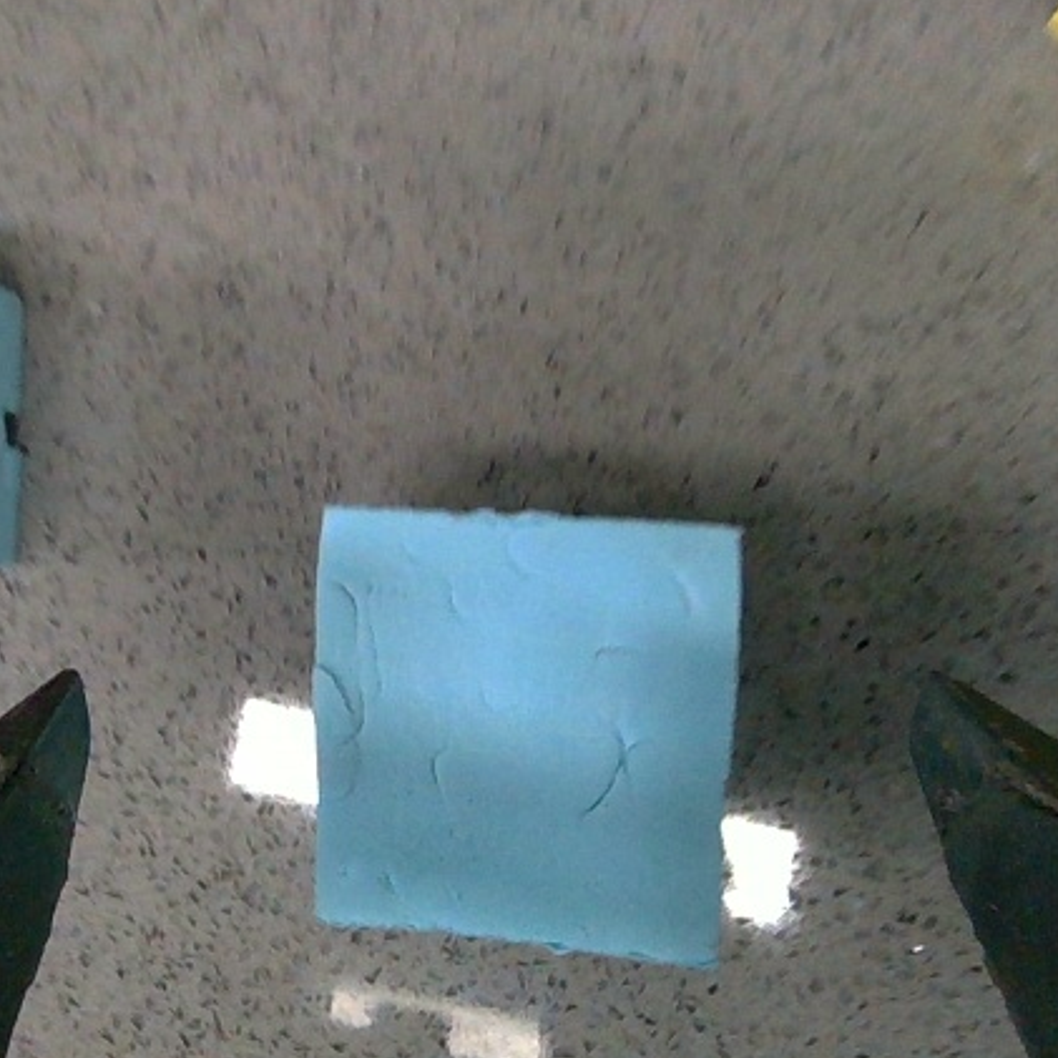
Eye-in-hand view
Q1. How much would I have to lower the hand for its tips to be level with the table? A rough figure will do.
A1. 10 centimetres

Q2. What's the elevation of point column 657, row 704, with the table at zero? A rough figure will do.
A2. 6 centimetres

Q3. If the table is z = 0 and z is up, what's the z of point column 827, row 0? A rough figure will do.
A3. 0 centimetres

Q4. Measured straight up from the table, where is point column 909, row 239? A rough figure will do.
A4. 0 centimetres

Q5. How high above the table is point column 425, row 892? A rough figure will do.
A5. 6 centimetres

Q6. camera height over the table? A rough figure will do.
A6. 20 centimetres

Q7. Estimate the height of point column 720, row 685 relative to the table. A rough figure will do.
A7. 6 centimetres

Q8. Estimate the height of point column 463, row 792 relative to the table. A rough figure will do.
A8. 6 centimetres

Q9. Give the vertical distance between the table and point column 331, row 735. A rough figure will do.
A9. 6 centimetres

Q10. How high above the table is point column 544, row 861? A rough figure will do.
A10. 6 centimetres

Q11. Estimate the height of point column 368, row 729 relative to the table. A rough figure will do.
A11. 6 centimetres

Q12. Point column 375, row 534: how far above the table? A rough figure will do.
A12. 6 centimetres

